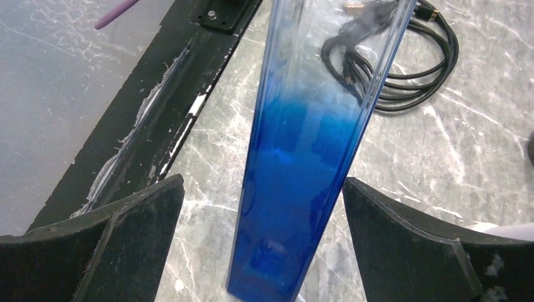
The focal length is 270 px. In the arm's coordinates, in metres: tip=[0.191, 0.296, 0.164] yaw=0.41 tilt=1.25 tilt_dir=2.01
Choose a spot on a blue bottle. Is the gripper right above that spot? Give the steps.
Blue bottle: at (314, 108)
Spot straight below the gripper: (265, 193)
Offset right in the image ≈ 0.030 m
Offset up in the image ≈ 0.033 m
Image right, in the arm's axes = (cos(yaw), sin(yaw)) = (cos(0.41), sin(0.41)) = (0.917, 0.399)
Image up, in the arm's axes = (-sin(yaw), cos(yaw)) = (-0.399, 0.917)
Move = offset right * image right + offset up * image up = 0.030 * (0.917, 0.399) + 0.033 * (-0.399, 0.917) = (0.014, 0.042) m
New position = tip + move = (0.191, 0.296) + (0.014, 0.042) = (0.205, 0.338) m
Length of the move = sqrt(0.014^2 + 0.042^2) = 0.044 m
Lined up (within 0.02 m)? 0.044 >= 0.02, so no
